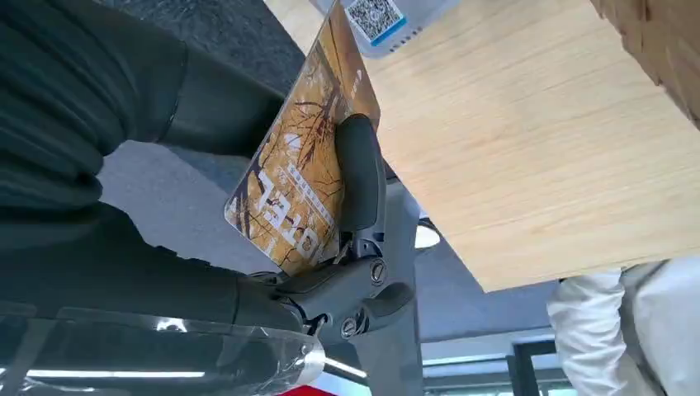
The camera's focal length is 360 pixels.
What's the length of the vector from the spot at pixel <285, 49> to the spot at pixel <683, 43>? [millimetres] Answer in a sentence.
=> The estimated distance from the spot at pixel <683, 43> to the spot at pixel <285, 49> is 1115 mm.
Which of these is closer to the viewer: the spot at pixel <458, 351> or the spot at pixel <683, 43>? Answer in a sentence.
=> Out of the spot at pixel <458, 351> and the spot at pixel <683, 43>, closest to the camera is the spot at pixel <683, 43>.
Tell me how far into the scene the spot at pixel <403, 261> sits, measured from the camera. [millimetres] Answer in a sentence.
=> The spot at pixel <403, 261> sits 1386 mm from the camera.
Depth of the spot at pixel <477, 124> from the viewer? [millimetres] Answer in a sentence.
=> Measured from the camera, the spot at pixel <477, 124> is 272 mm away.
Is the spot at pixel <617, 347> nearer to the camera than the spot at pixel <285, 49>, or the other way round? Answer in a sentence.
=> Measured from the camera, the closer of the spot at pixel <285, 49> and the spot at pixel <617, 347> is the spot at pixel <617, 347>.
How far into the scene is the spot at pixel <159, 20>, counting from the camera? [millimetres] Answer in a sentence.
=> The distance from the camera to the spot at pixel <159, 20> is 1032 mm.
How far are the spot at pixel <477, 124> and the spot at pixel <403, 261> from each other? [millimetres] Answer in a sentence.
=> The distance separating the spot at pixel <477, 124> and the spot at pixel <403, 261> is roughly 1158 mm.
